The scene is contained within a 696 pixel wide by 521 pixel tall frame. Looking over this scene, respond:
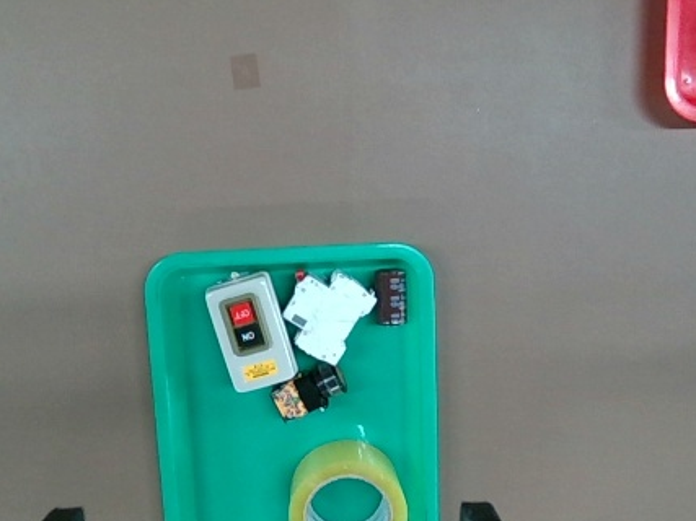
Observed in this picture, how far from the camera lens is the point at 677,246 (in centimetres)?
61.9

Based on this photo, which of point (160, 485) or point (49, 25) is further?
point (160, 485)

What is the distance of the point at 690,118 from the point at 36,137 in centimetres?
59.5

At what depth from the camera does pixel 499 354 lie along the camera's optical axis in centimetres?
62.0

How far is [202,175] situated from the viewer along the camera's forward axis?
1.899 feet

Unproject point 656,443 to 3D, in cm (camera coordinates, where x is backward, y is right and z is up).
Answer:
(-64.4, 31.0, -18.5)

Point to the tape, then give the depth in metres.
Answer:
(352,508), 0.629 metres

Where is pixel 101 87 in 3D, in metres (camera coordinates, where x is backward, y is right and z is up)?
(-0.562, -0.222, 0.157)

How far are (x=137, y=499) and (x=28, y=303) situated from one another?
221mm

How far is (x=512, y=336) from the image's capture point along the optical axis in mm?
619

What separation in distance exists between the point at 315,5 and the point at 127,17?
16.7cm

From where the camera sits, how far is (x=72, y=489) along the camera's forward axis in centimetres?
60.8

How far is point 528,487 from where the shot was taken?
2.103 feet

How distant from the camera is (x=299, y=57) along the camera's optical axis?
0.572 meters

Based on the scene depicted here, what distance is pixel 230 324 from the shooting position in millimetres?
545

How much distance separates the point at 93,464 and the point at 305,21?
0.469 meters

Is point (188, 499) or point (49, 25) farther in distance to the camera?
point (188, 499)
